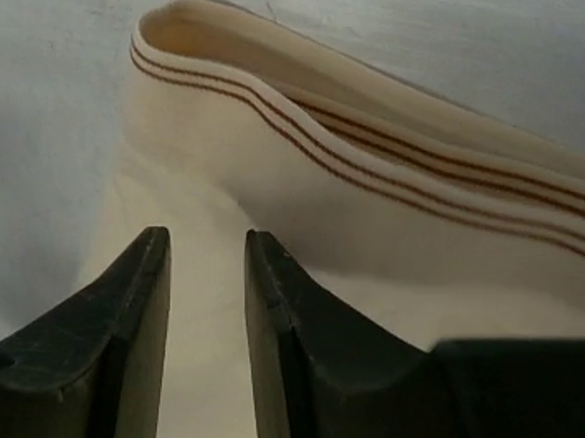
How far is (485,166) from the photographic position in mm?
157

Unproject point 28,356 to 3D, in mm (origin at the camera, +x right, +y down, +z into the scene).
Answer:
(-31, 16, 75)

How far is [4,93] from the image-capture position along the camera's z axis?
0.208 meters

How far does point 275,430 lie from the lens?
0.091 metres

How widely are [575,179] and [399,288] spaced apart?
0.052 metres

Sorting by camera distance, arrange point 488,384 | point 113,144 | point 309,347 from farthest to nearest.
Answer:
point 113,144 > point 309,347 > point 488,384

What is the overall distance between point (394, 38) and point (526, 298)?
7.1 centimetres

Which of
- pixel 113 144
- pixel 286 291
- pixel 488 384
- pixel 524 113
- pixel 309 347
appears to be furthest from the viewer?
pixel 113 144

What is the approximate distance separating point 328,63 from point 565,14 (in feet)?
0.173

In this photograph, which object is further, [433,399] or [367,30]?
[367,30]

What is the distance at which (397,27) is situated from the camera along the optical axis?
152mm

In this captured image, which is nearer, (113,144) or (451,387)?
(451,387)

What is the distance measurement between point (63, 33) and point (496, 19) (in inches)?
4.84

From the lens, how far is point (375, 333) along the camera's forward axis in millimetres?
90

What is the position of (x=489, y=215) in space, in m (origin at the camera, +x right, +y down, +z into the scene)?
(0.045, -0.001, 0.159)

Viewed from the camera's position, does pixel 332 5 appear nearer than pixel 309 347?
No

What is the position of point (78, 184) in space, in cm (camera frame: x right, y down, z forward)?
(-7.3, -1.1, 21.4)

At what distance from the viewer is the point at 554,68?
14.5 centimetres

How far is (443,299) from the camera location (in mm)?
177

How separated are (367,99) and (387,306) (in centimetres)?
5.7

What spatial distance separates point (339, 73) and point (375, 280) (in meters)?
0.057

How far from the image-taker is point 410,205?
0.164m

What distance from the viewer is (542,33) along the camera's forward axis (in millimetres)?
143
